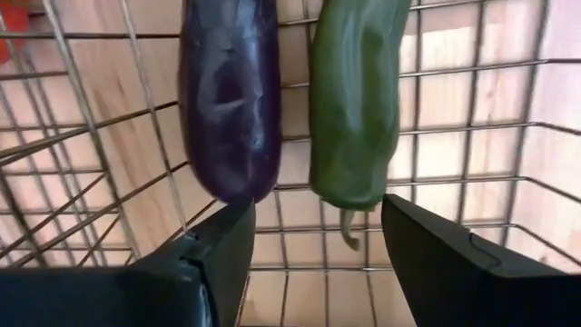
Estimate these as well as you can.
Is the gripper going to be short of the eggplant at <230, 100> even after moving 0.33 in in the direction it points? Return a boolean.
True
